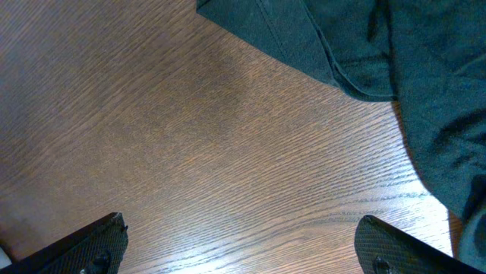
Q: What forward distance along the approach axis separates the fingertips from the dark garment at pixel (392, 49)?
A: 87 millimeters or so.
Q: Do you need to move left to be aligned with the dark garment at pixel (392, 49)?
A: No
